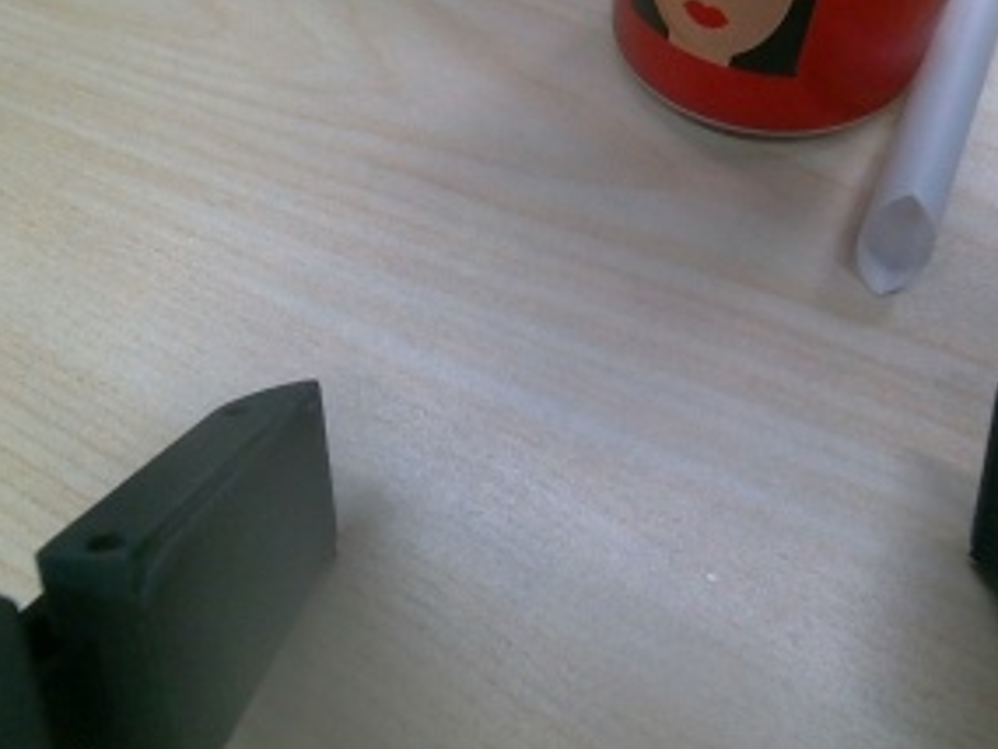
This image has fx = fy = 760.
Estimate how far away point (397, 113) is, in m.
0.14
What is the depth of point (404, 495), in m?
0.11
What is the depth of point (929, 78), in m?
0.13
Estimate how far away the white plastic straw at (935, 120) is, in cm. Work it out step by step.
True span ≈ 1.0 cm
Endpoints: (905, 110), (968, 131)
Span in the image = sqrt((968 - 905)^2 + (131 - 110)^2) = 66 px
Depth = focal length * true span / span in the image = 760 * 1.0 / 66 = 11.5 cm
